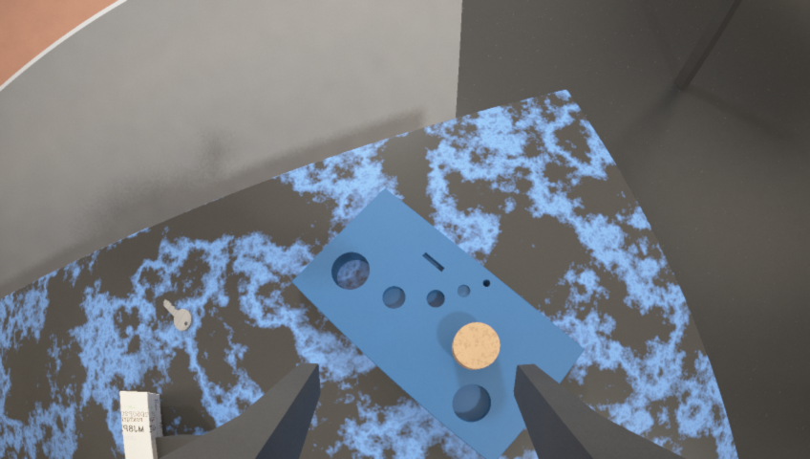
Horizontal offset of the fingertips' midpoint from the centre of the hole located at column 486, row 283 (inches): 4
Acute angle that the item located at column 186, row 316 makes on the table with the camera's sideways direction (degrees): 24
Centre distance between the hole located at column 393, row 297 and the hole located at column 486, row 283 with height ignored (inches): 3
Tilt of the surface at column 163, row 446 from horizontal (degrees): 0
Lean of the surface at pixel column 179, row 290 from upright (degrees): 90
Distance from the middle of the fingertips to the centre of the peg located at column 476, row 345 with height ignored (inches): 2
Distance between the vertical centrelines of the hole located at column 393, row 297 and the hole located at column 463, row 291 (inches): 2
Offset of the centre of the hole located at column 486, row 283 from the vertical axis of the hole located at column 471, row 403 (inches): 4
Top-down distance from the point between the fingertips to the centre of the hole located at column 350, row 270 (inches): 4
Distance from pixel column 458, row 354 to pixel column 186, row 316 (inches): 10
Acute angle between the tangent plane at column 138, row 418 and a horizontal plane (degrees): 30
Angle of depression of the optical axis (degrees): 67
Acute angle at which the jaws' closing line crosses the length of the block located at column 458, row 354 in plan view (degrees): 42
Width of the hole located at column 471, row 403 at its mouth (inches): 1
